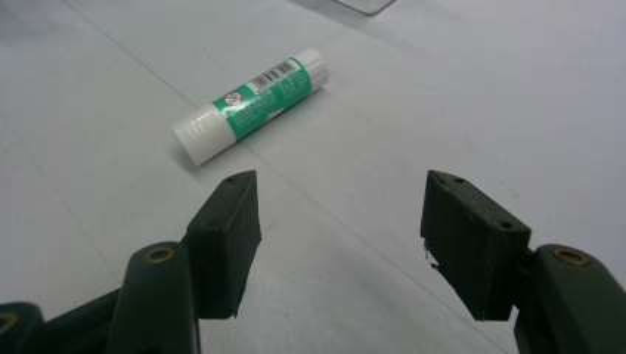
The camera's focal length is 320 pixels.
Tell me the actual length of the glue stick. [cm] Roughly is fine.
10 cm.

